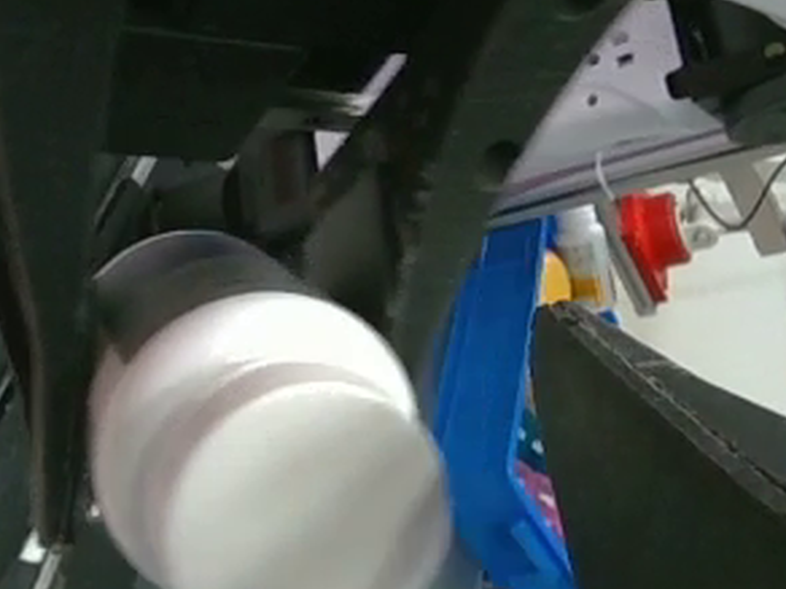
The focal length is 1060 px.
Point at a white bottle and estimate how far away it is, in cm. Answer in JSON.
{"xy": [270, 480], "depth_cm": 13.4}
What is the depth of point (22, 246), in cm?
16.1
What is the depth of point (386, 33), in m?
0.18
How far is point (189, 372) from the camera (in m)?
0.15
